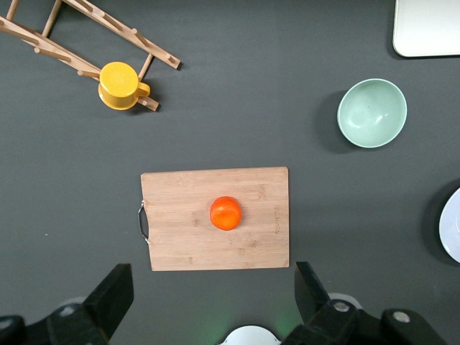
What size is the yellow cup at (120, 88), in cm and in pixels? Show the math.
Physical span ~ 8.9 cm
Edge pixels: (103, 68), (134, 103)
Span in the image = sqrt((134 - 103)**2 + (103 - 68)**2) = 47 px
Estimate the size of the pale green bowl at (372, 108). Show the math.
Physical span ~ 13.6 cm
Edge pixels: (372, 79), (372, 147)
Span in the image = 147 - 79 = 68 px
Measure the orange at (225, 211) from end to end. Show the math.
Physical span ~ 7.3 cm
Edge pixels: (225, 196), (225, 230)
Span in the image = 230 - 196 = 34 px
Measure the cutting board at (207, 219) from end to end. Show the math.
Physical span ~ 32.3 cm
Edge pixels: (148, 222), (288, 216)
Span in the image = sqrt((288 - 148)**2 + (222 - 216)**2) = 140 px
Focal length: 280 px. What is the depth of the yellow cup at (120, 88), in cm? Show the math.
Depth = focal length * physical span / span in the image = 280 * 8.9 / 47 = 53.0 cm
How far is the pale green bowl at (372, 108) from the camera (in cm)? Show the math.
Depth = focal length * physical span / span in the image = 280 * 13.6 / 68 = 56.0 cm
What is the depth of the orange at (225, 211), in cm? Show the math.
Depth = focal length * physical span / span in the image = 280 * 7.3 / 34 = 60.1 cm
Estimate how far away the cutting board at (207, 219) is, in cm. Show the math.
Depth = focal length * physical span / span in the image = 280 * 32.3 / 140 = 64.6 cm
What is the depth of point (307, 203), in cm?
63.6
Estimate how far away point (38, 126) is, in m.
0.626
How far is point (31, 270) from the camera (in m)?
0.689
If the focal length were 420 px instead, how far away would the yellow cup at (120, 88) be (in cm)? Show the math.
Depth = focal length * physical span / span in the image = 420 * 8.9 / 47 = 79.5 cm
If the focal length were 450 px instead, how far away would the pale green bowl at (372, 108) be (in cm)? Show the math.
Depth = focal length * physical span / span in the image = 450 * 13.6 / 68 = 90.0 cm
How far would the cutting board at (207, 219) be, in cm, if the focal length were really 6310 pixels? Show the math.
Depth = focal length * physical span / span in the image = 6310 * 32.3 / 140 = 1455.8 cm
